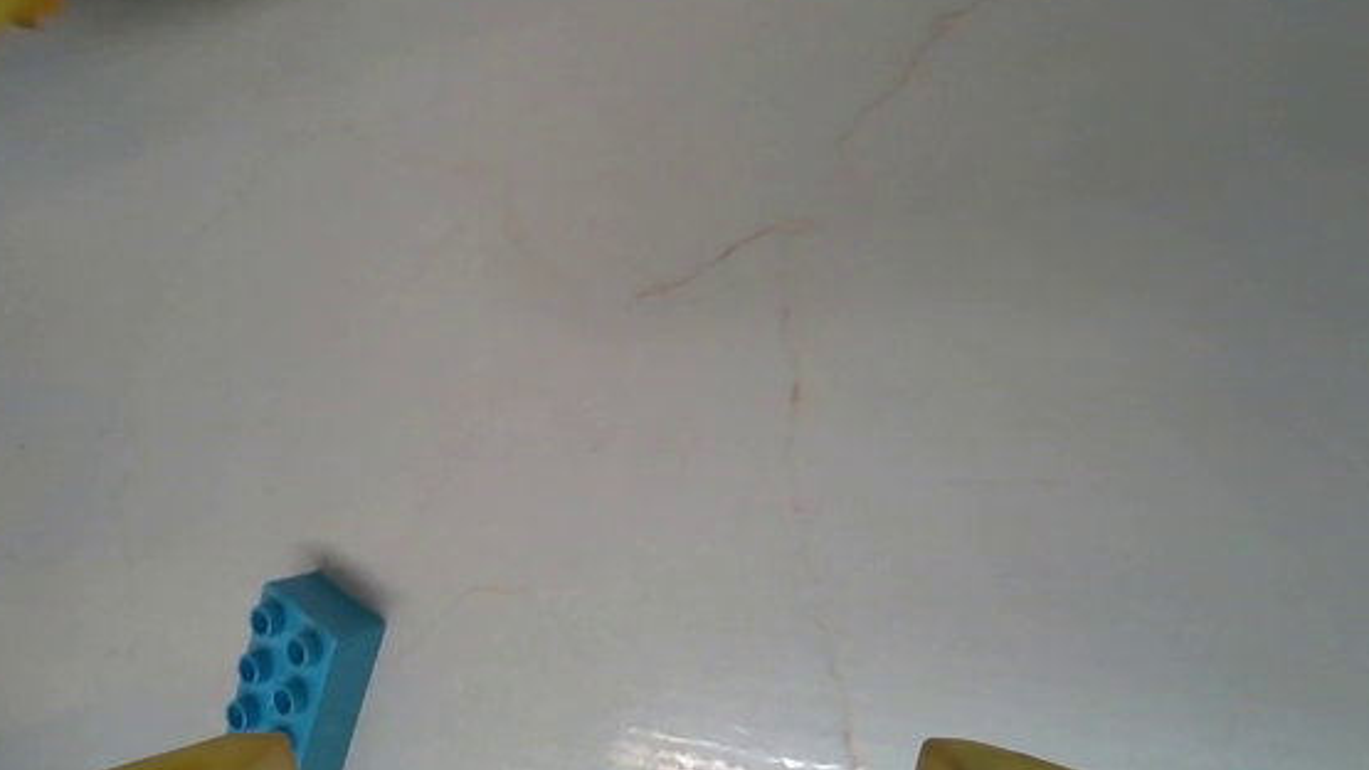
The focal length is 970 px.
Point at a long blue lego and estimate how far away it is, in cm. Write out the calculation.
Pixel: (314, 645)
Edges: (237, 670), (360, 706)
Span in pixels = √((360 − 237)² + (706 − 670)²) = 128 px
Real span ≈ 3.7 cm
Distance from the camera = focal length × real span / span in pixels = 970 × 3.7 / 128 = 28.0 cm
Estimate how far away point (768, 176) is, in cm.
20.3
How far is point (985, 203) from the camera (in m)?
0.18
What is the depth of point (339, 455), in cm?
28.0
